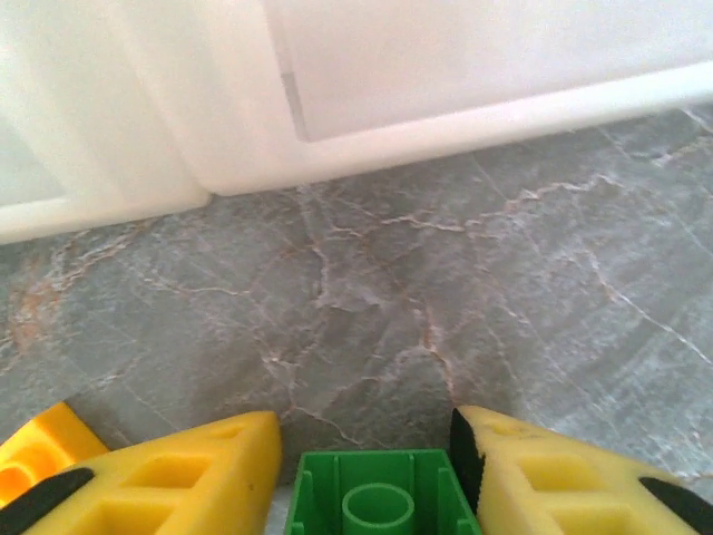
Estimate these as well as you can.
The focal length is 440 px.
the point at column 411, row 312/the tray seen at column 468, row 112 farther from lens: point at column 411, row 312
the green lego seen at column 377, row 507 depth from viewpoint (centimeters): 8
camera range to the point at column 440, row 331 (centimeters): 9
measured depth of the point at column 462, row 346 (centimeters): 9
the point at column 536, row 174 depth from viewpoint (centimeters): 9
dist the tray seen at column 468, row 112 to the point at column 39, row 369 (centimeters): 10
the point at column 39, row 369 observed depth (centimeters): 9
